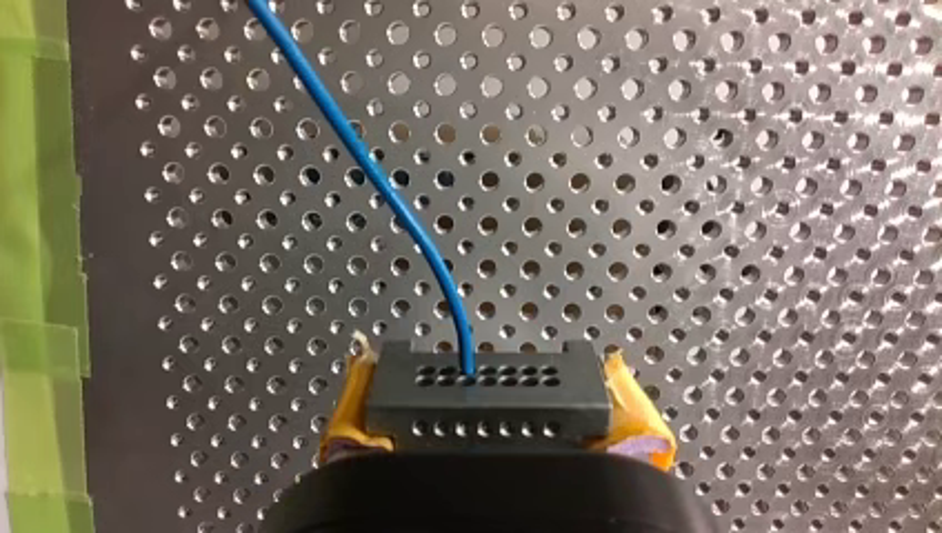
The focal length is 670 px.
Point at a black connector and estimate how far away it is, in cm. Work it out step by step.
Pixel: (489, 387)
Edges: (369, 395), (607, 395)
Span in the image = 607 - 369 = 238 px
True span ≈ 4.0 cm
Depth = focal length · true span / span in the image = 670 · 4.0 / 238 = 11.3 cm
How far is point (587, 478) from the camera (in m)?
0.078
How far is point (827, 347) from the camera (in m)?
0.318
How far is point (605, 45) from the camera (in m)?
0.283
